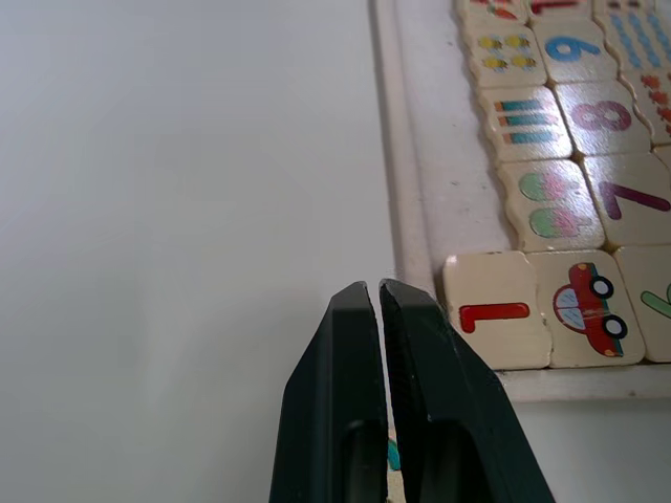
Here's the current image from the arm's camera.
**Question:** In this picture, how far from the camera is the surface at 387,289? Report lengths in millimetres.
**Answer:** About 94 mm from the camera.

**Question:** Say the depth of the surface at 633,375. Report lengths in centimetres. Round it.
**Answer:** About 12 cm.

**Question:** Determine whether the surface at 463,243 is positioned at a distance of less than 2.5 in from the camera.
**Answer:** No.

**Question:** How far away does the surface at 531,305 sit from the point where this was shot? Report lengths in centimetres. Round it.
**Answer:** Somewhere near 12 cm.

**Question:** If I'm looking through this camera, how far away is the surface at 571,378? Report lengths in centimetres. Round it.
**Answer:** Roughly 12 cm.

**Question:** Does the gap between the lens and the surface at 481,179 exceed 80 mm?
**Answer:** Yes.

